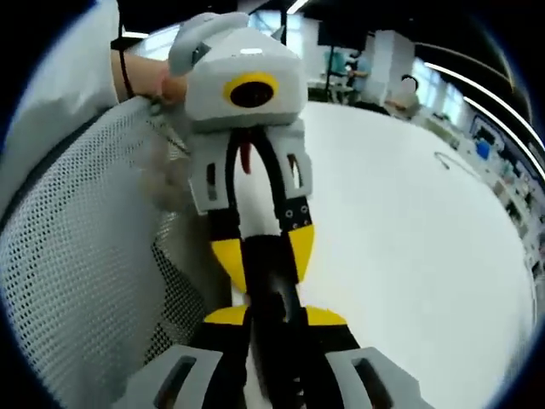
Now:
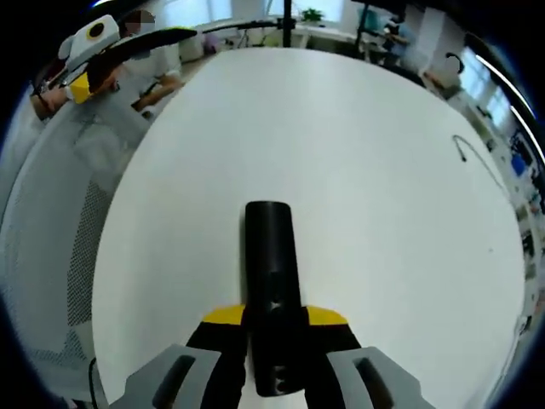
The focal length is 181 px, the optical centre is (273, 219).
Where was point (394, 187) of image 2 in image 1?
[427, 197]
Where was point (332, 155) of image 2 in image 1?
[393, 184]
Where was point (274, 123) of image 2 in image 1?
[350, 166]
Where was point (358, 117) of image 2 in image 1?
[386, 157]
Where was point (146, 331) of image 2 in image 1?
hidden
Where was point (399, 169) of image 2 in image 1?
[423, 186]
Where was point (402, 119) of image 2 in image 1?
[405, 153]
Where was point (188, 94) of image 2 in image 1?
hidden
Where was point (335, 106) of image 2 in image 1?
[371, 151]
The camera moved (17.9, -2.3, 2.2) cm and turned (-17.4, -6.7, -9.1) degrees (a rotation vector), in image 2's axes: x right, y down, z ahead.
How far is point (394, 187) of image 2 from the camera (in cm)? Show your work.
Same point in image 1: (427, 197)
Lens distortion: too large to triangulate
Depth by eye ≈ 16.8 cm
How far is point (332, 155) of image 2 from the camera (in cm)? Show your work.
Same point in image 1: (393, 184)
Lens distortion: too large to triangulate
Depth by eye ≈ 18.2 cm
